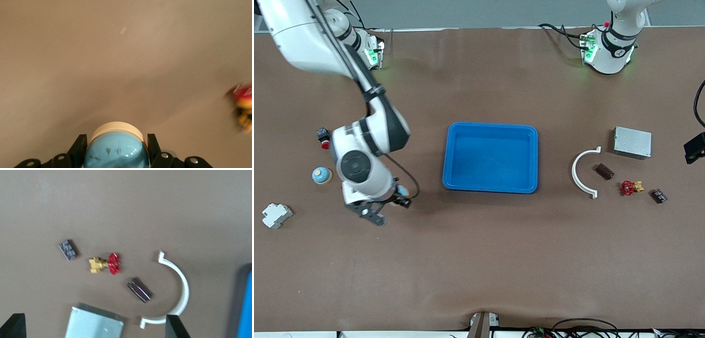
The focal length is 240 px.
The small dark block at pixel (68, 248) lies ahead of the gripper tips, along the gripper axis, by 41.8 centimeters.
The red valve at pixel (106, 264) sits 41.7 centimeters from the gripper's fingertips.
